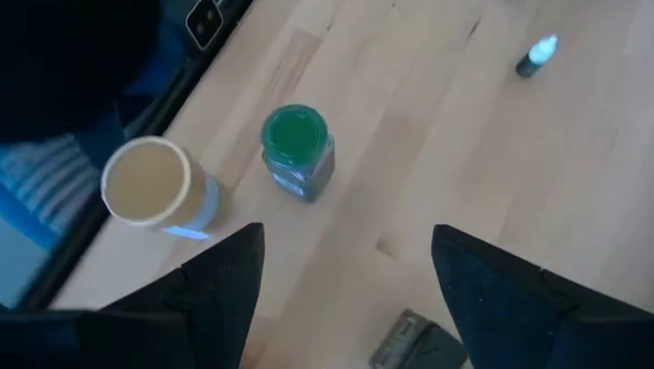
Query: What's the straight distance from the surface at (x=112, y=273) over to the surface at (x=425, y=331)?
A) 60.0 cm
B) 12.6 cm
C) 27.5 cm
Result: C) 27.5 cm
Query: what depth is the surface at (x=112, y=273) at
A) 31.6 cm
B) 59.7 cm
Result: A) 31.6 cm
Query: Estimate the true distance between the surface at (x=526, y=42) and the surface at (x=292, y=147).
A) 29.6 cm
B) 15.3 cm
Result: A) 29.6 cm
